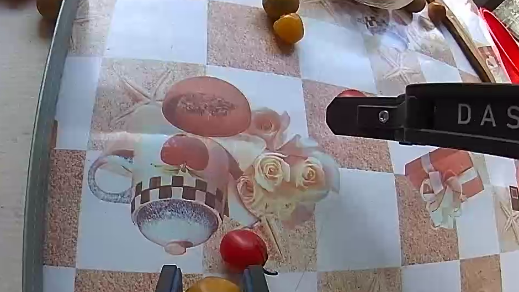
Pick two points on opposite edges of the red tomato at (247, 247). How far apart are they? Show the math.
True size ≈ 2.3 cm
Edge pixels: (221, 256), (265, 242)
Apparent size = √((265 − 221)² + (256 − 242)²) = 46 px
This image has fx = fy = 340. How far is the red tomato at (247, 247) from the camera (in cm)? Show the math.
Distance from the camera = focal length × true size ÷ apparent size = 340 × 2.3 ÷ 46 = 17.0 cm
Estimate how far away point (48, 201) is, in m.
0.17
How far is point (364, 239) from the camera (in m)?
0.20
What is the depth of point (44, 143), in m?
0.16
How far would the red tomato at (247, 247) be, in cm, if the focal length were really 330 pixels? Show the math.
Distance from the camera = focal length × true size ÷ apparent size = 330 × 2.3 ÷ 46 = 16.5 cm
